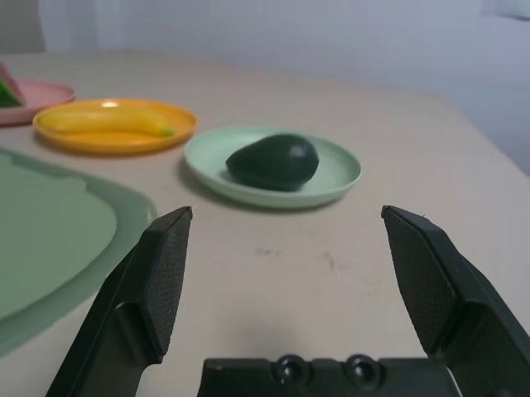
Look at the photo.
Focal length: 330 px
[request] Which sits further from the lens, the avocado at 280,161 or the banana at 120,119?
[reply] The banana is farther.
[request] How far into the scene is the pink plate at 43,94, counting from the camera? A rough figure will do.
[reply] Its depth is about 50 centimetres.
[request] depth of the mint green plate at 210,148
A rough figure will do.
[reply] Looks like 36 centimetres.
